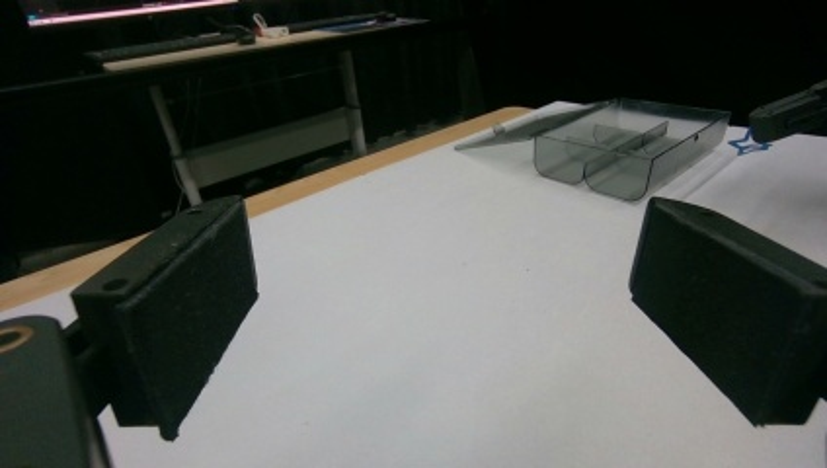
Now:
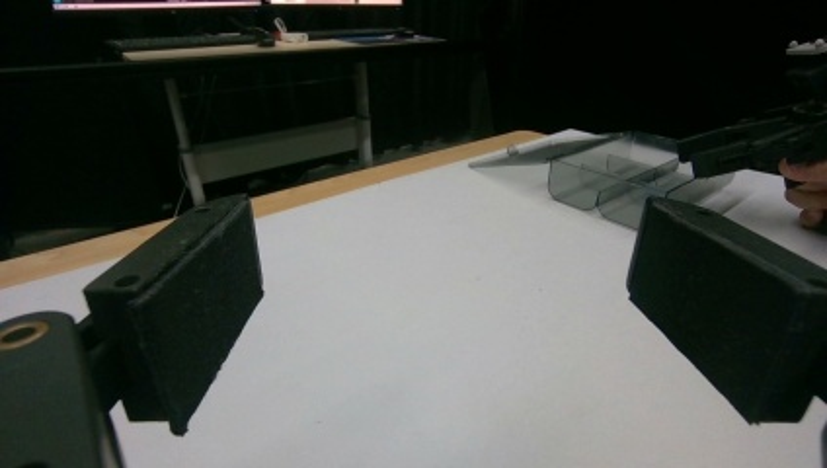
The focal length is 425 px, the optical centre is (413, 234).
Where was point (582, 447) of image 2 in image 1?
[571, 428]
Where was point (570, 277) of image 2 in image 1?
[558, 255]
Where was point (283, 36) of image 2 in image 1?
[264, 31]
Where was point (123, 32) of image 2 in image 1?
[103, 42]
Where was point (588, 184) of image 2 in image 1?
[575, 157]
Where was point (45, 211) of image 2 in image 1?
[47, 229]
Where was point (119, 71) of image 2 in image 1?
[103, 82]
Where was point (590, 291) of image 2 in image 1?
[578, 267]
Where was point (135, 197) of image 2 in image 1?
[134, 208]
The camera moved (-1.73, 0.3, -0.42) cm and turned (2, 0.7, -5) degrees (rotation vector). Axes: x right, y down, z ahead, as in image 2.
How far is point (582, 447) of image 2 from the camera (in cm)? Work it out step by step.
Same point in image 1: (571, 428)
Lens distortion: small
With the camera's turn undone = (571, 428) rotated by (-2, -0.7, 5) degrees = (549, 458)
Parallax in x = 549 − 582 = -33 px
Pixels from centre = 549 − 413 = 136 px
Depth = (focal length × move right − pixels from centre × move ahead) / parallax = (425 × (-1.73) − 136 × (-0.42)) / (-33) = (-735.25 − (-57.12)) / (-33) = -678.13 / (-33) = 20.5 cm
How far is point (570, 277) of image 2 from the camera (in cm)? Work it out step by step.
Same point in image 1: (558, 255)
Lens distortion: small
With the camera's turn undone = (558, 255) rotated by (-2, -0.7, 5) degrees = (550, 282)
Parallax in x = 550 − 570 = -20 px
Pixels from centre = 550 − 413 = 137 px
Depth = (focal length × move right − pixels from centre × move ahead) / parallax = (425 × (-1.73) − 137 × (-0.42)) / (-20) = (-735.25 − (-57.54)) / (-20) = -677.71 / (-20) = 33.9 cm
